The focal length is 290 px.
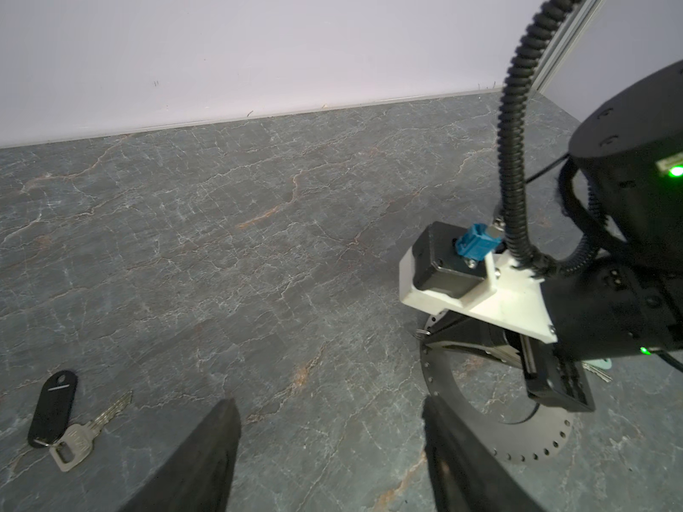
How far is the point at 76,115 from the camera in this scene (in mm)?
354

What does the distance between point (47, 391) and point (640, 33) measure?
37.61 inches

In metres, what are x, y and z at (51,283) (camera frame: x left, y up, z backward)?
(0.265, -0.024, -0.247)

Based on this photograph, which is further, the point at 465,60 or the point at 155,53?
the point at 465,60

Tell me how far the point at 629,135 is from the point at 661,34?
0.663 m

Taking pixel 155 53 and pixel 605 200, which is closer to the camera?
pixel 605 200

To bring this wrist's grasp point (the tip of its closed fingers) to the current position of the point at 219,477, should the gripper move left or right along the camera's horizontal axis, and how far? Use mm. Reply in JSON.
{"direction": "left", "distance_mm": 28}

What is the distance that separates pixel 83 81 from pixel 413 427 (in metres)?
0.517

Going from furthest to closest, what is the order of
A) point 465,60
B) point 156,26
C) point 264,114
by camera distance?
point 465,60, point 264,114, point 156,26

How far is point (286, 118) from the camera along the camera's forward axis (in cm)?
44.8

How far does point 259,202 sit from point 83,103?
268 mm

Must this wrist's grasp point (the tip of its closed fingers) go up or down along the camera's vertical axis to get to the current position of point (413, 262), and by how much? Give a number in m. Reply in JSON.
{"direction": "up", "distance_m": 0.046}

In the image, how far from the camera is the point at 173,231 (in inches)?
11.79

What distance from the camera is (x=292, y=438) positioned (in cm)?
21.9

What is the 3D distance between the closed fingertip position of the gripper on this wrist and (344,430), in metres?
0.156

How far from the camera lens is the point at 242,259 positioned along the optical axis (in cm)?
29.6

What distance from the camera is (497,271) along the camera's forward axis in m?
0.182

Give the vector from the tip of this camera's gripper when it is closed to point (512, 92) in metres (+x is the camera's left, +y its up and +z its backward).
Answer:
(-0.072, 0.109, -0.020)

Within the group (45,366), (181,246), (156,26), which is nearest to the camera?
(45,366)

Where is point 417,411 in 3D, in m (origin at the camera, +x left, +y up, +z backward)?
(-0.063, -0.121, -0.247)

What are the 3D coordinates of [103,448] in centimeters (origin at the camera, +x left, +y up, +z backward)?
(16.8, -12.7, -19.4)

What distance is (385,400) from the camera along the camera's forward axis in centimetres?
24.7

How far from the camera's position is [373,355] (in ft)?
0.873

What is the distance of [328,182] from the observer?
0.382m

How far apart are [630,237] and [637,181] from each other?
1.38 inches

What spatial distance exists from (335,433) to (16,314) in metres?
0.284

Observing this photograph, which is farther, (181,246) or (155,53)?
(155,53)
